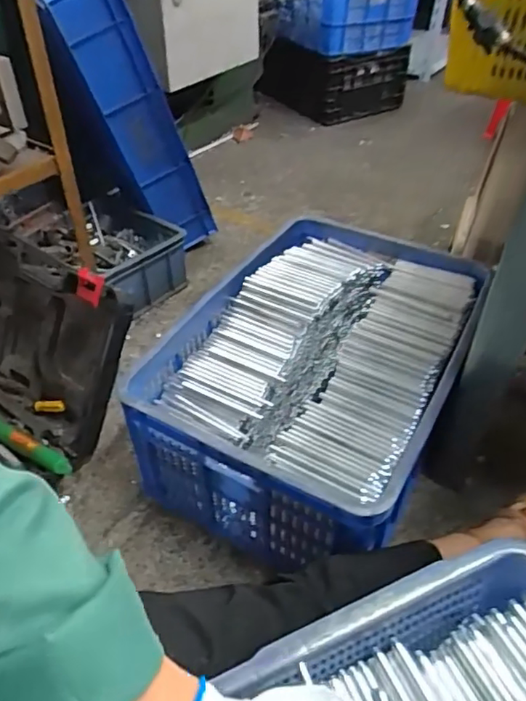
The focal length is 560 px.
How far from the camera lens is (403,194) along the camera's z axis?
172.9 cm

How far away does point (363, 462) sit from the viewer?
77.3cm

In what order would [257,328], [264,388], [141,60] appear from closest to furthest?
[264,388], [257,328], [141,60]

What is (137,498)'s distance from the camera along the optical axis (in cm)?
93.7

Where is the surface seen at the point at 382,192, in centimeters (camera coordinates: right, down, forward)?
(36.6, -48.3, 172.1)

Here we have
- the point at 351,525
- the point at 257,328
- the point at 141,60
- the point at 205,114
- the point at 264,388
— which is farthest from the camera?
the point at 205,114

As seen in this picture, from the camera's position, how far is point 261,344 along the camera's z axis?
946 millimetres

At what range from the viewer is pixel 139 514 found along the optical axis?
91.7 centimetres

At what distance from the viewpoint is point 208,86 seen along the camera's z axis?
70.22 inches

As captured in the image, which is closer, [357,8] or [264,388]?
[264,388]

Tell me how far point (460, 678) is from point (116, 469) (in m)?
0.663

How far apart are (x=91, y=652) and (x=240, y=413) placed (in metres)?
0.567

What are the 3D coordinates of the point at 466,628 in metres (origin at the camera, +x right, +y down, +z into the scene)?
(0.177, 0.243, 0.490)

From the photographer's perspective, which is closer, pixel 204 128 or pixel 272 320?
pixel 272 320

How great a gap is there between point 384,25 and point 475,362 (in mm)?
1804

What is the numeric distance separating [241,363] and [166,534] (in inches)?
11.59

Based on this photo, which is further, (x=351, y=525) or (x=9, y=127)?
(x=9, y=127)

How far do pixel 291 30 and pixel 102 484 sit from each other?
1.813 meters

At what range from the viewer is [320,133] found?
6.996ft

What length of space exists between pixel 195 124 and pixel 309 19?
57.1 centimetres

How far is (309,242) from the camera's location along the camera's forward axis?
1145 millimetres

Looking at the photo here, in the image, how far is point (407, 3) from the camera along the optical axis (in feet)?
6.880

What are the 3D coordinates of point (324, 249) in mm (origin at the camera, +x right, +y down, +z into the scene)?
(122, -202, 1122)
